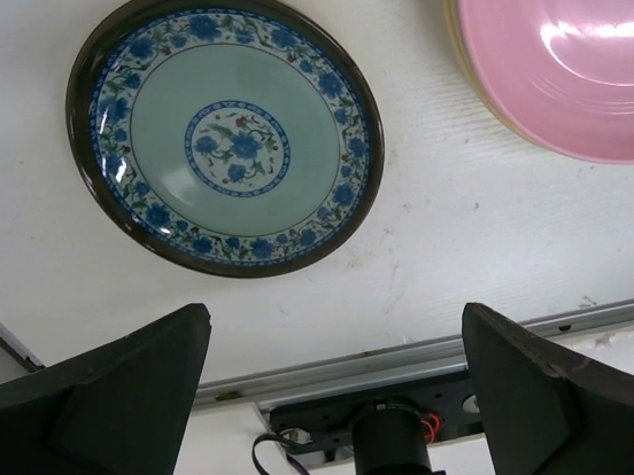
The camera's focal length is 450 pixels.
Would the pink plate at [597, 68] mostly fit inside a crop of the image's left half?
Answer: No
If a spotlight crossed the photo starting at the right edge, would it light the pink plate at [597, 68] before or after lighting the centre?
Answer: Before
